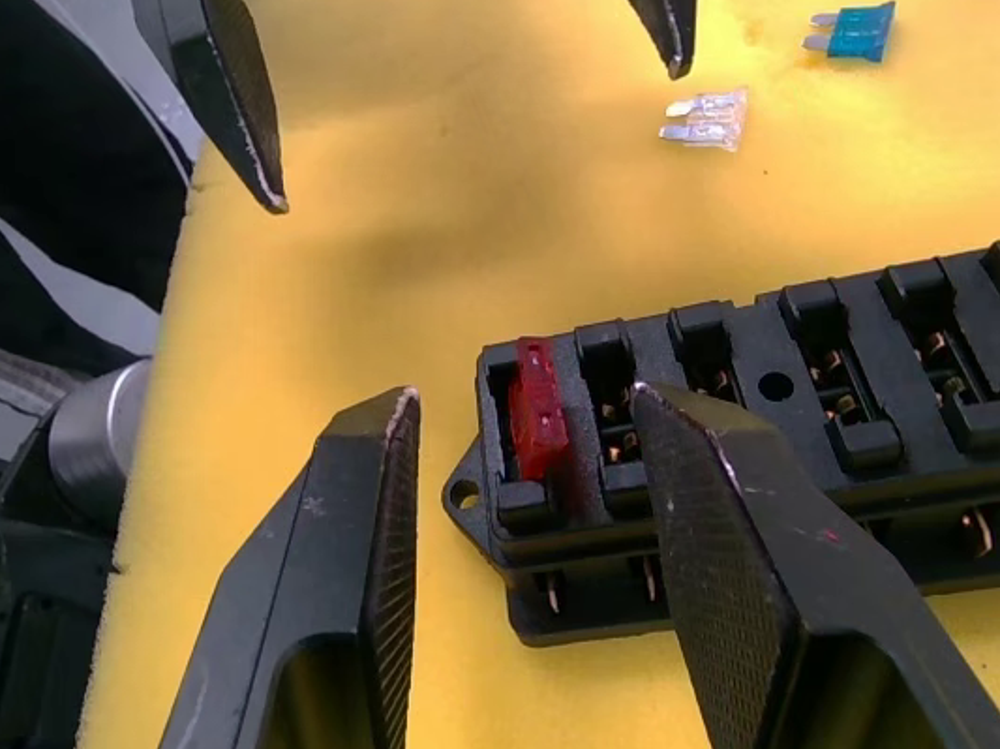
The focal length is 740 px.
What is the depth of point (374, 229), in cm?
18.7
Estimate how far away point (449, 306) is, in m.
0.167
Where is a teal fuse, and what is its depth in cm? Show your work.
Position in the image: (858, 36)
Edges: (814, 24), (887, 31)
Span in pixels = √((887 - 814)² + (31 - 24)²) = 73 px
True span ≈ 1.8 cm
Distance = focal length · true span / span in pixels = 740 · 1.8 / 73 = 18.2 cm
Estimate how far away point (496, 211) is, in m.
0.181
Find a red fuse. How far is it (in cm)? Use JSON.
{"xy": [535, 404], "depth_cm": 11.0}
